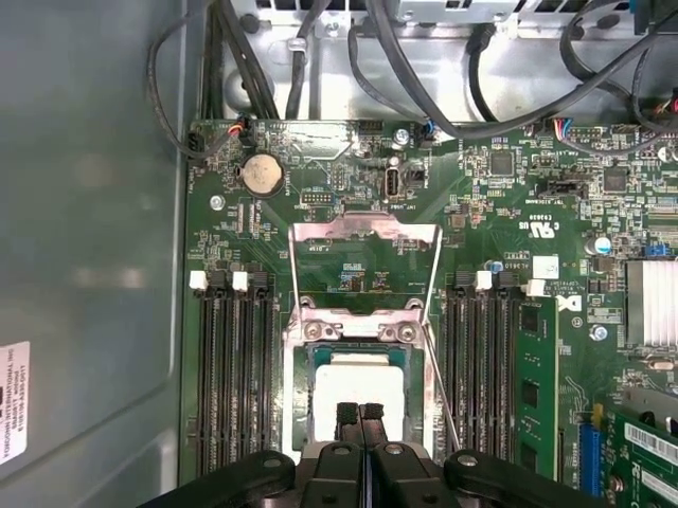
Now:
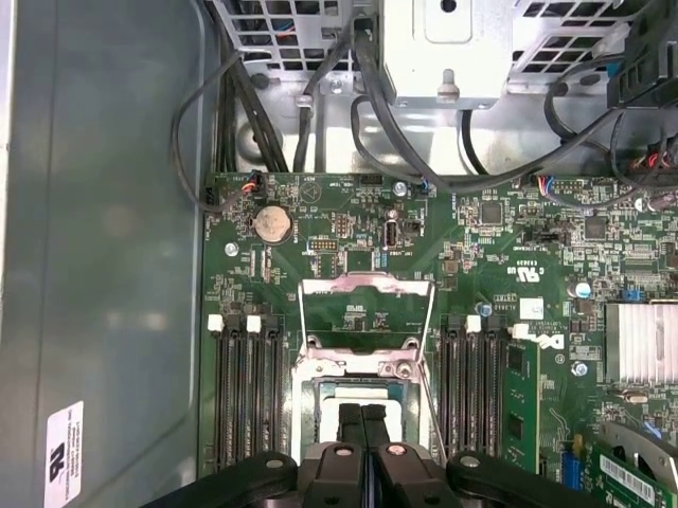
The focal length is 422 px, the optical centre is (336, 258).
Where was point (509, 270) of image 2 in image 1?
[521, 225]
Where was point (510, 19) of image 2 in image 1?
out of view
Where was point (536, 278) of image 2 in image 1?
[551, 234]
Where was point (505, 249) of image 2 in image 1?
[517, 202]
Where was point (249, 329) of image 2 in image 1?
[235, 287]
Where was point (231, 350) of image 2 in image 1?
[216, 312]
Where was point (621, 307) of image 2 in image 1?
[645, 264]
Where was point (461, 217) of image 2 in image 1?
[468, 167]
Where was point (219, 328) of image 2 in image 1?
[203, 286]
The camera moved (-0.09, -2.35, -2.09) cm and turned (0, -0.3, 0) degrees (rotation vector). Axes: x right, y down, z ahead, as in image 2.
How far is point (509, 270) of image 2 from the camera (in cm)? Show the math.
Same point in image 1: (521, 225)
Lens distortion: small
With the camera's turn undone = (521, 225) rotated by (0, 0.3, 0) degrees = (524, 225)
Disparity in y = 225 − 270 = -45 px
Pixels from centre = 225 − 258 = -33 px
Depth = (focal length × move down − pixels from centre × move ahead) / disparity = (422 × (-2.35) − (-33) × (-2.09)) / (-45) = (-991.7 − 68.97) / (-45) = -1060.67 / (-45) = 23.6 cm
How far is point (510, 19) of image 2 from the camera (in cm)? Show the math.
Same point in image 1: out of view, so can't triangulate
Estimated depth ≈ 15.7 cm
